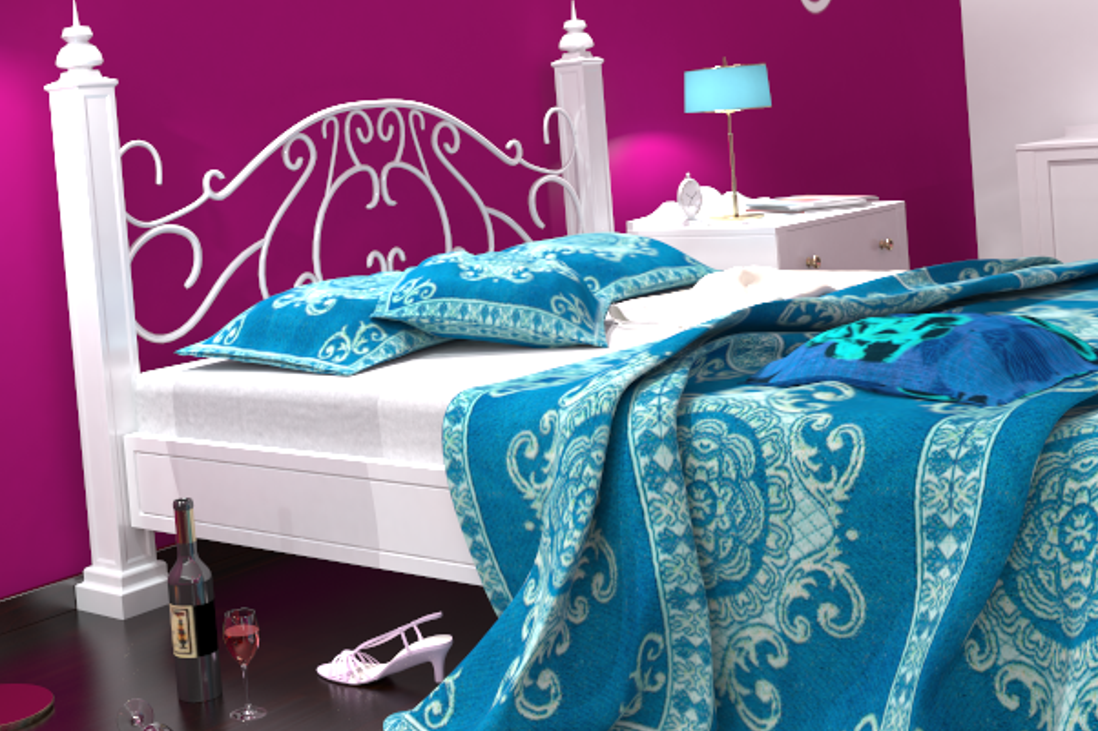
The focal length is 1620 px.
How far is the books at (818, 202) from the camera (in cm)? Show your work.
Edge pixels: (742, 207), (877, 199)
Physical size ≈ 37.8 cm
Apparent size = sqrt((877 - 742)^2 + (207 - 199)^2) = 135 px
Distance = focal length * physical size / apparent size = 1620 * 37.8 / 135 = 453.6 cm
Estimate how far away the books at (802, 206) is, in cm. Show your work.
Edge pixels: (746, 202), (877, 201)
Physical size ≈ 36.7 cm
Apparent size = sqrt((877 - 746)^2 + (202 - 201)^2) = 131 px
Distance = focal length * physical size / apparent size = 1620 * 36.7 / 131 = 453.8 cm
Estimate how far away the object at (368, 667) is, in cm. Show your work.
Edge pixels: (316, 671), (440, 617)
Physical size ≈ 21.0 cm
Apparent size = sqrt((440 - 316)^2 + (671 - 617)^2) = 135 px
Distance = focal length * physical size / apparent size = 1620 * 21.0 / 135 = 252.0 cm
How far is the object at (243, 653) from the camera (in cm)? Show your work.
Edge pixels: (239, 607), (248, 721)
Physical size ≈ 17.1 cm
Apparent size = sqrt((248 - 239)^2 + (721 - 607)^2) = 114 px
Distance = focal length * physical size / apparent size = 1620 * 17.1 / 114 = 243.0 cm
